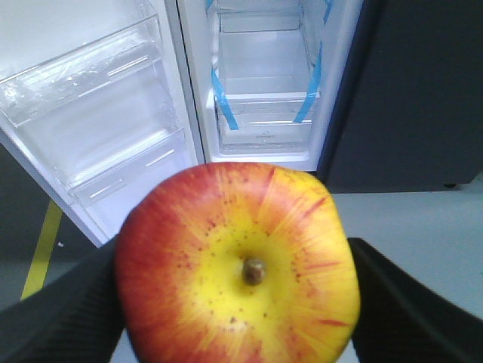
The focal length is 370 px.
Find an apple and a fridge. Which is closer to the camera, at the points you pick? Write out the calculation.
Apple: at (235, 270), depth ≈ 9.6 cm
Fridge: at (124, 94), depth ≈ 73.4 cm
Comparison: 9.6 < 73.4
Closer: apple
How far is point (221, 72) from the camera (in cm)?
121.9
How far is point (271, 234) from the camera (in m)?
0.097
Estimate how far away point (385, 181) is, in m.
1.185
